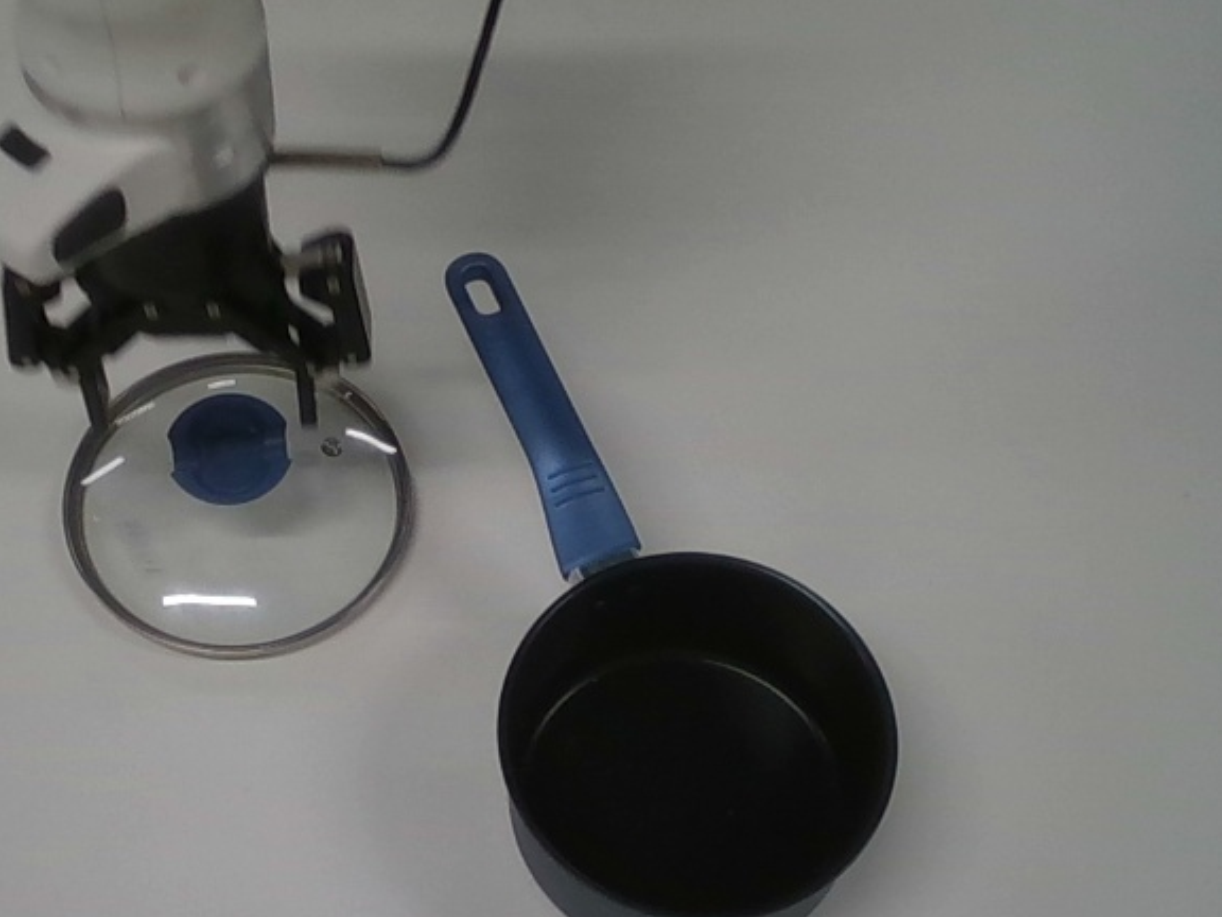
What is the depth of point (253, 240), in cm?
74.0
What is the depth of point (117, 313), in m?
0.78
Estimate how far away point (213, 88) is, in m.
0.66
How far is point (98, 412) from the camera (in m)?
0.84
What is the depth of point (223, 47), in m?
0.65
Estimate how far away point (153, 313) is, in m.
0.77
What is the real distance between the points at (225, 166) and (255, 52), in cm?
4.2
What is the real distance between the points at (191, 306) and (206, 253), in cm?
5.9
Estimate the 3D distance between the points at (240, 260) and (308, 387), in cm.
9.9
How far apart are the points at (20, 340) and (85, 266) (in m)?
0.05
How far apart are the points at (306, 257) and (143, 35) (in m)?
0.16
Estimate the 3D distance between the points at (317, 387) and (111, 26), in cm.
24.0
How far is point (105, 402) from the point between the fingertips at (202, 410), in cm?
4.3
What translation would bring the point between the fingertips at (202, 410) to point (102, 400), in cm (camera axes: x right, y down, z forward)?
-4.2, -0.3, -1.2
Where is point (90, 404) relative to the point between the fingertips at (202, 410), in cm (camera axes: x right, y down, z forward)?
-4.5, 0.0, -2.4
